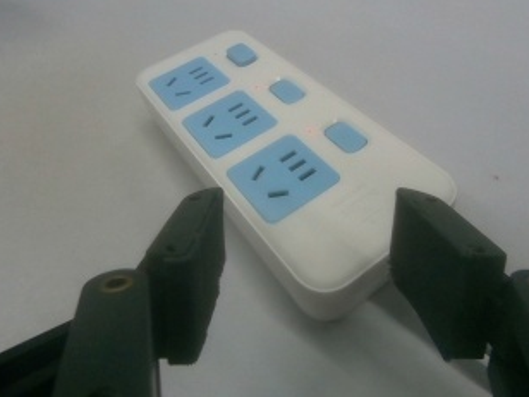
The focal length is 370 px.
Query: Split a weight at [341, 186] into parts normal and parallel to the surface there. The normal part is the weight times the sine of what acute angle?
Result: 90°
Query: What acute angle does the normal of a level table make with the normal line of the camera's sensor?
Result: 37°
